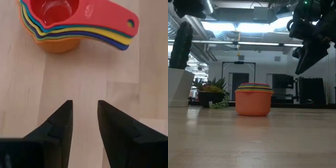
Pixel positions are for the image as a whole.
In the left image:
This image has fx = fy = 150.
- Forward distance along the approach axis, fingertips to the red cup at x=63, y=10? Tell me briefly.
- Looks like 12 cm.
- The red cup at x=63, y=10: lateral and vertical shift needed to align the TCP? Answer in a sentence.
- It needs 2 cm to the left and 8 cm up.
